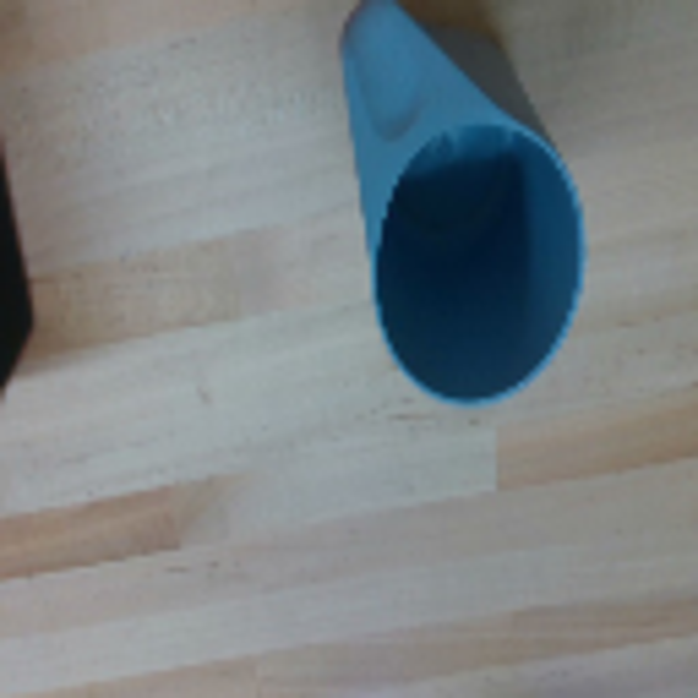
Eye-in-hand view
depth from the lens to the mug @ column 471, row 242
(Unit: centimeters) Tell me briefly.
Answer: Around 34.7 cm.
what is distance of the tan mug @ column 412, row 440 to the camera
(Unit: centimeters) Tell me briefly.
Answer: There isn't a tan mug in this view.
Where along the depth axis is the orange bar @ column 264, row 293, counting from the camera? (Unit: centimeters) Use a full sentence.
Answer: I can't answer that: there isn't an orange bar in the photo.
